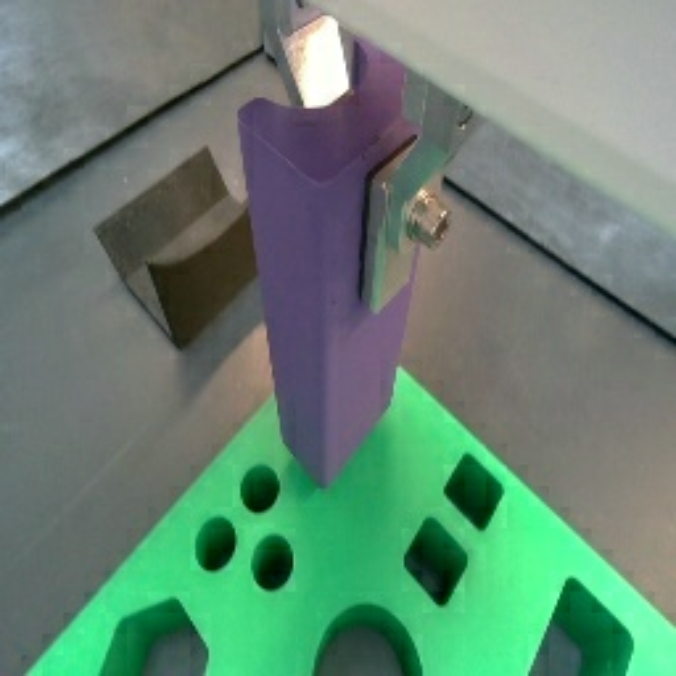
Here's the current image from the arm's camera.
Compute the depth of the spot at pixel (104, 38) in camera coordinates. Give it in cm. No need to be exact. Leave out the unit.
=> 44
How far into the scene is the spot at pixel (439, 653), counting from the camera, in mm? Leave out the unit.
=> 198
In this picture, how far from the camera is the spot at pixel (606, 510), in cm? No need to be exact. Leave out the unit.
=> 28
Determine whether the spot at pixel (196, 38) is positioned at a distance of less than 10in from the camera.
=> no
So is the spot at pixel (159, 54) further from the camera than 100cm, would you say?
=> no
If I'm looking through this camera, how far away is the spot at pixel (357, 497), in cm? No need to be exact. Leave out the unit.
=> 23
